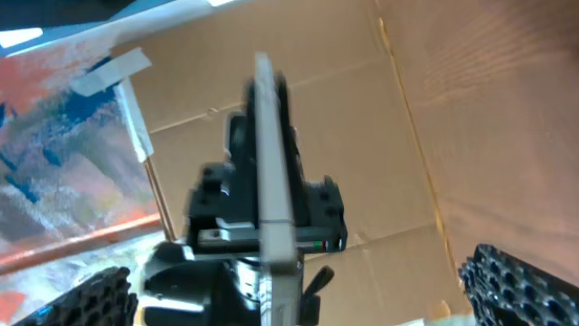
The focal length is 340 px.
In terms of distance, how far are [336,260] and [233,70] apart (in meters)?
0.47

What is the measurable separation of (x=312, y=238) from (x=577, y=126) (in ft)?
0.94

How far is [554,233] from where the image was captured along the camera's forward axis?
1.273 feet

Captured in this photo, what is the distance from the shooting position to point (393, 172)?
2.441ft

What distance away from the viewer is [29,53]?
0.76 meters

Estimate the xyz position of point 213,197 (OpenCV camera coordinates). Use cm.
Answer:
(-5.0, 2.3, 22.2)

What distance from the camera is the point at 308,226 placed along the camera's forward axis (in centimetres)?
19.6

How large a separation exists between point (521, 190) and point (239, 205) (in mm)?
400

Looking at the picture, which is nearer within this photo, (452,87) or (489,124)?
(489,124)

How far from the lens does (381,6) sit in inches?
28.03

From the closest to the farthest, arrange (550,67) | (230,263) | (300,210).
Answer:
1. (300,210)
2. (230,263)
3. (550,67)

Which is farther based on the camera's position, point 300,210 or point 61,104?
point 61,104

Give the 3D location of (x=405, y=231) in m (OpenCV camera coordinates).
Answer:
(0.255, 0.150, 0.751)

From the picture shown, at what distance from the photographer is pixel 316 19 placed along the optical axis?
0.73 meters

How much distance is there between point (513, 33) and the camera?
1.165 feet

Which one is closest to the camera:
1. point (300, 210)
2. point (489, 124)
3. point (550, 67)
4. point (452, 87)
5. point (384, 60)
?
point (300, 210)

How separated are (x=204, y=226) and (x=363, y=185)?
1.881 ft

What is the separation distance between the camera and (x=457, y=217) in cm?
64.7

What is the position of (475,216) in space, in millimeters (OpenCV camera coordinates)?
(312, 90, 571)

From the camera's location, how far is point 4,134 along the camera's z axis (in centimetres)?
76.6

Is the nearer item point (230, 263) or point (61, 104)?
point (230, 263)

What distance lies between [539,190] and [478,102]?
13.7 centimetres

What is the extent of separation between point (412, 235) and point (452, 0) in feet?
1.59
